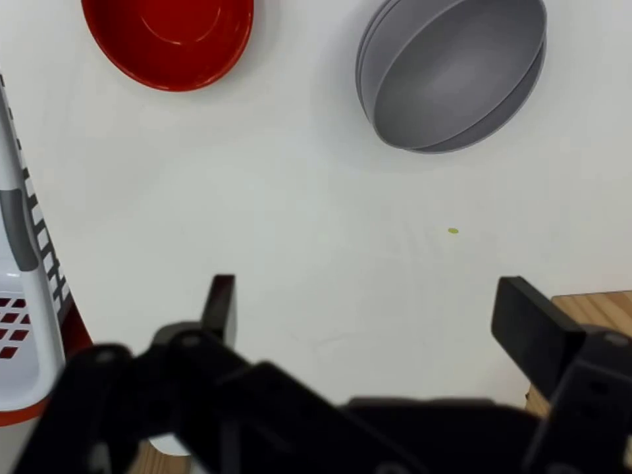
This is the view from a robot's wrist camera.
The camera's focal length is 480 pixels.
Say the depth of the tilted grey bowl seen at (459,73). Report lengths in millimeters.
516 mm.
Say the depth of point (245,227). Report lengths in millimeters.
640 mm.
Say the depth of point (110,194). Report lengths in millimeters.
603 mm.
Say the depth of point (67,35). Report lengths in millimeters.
502 mm.
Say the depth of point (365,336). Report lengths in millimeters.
757 mm.
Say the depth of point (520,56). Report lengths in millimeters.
479 mm.
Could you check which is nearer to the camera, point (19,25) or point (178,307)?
Point (19,25).
